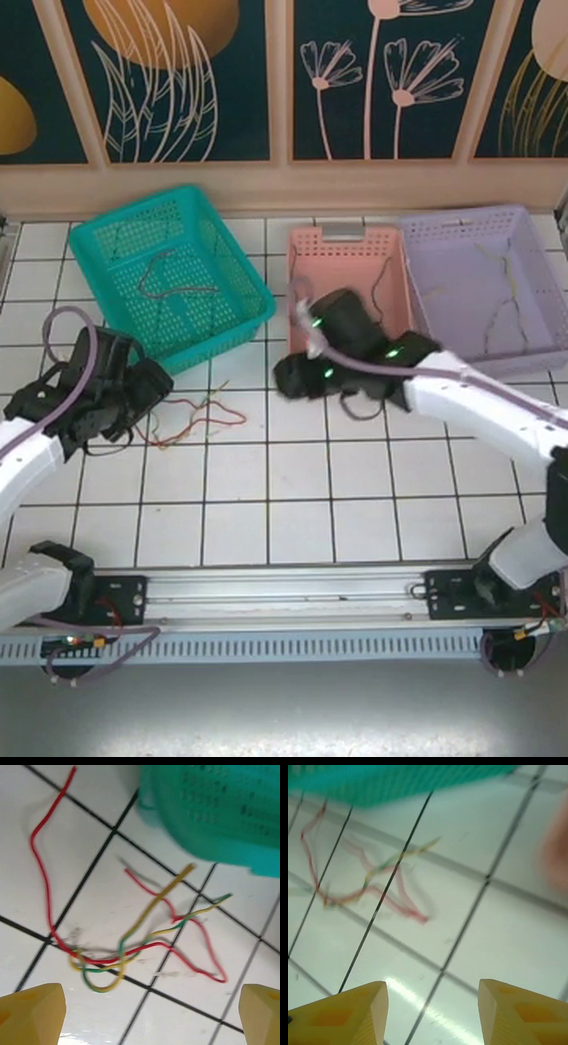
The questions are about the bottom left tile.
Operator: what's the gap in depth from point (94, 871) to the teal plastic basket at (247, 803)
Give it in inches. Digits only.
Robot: 2.0
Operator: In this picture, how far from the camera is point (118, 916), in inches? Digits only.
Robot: 8.4
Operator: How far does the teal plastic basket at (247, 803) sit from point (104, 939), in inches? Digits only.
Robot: 7.7
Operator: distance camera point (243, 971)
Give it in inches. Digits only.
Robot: 10.9
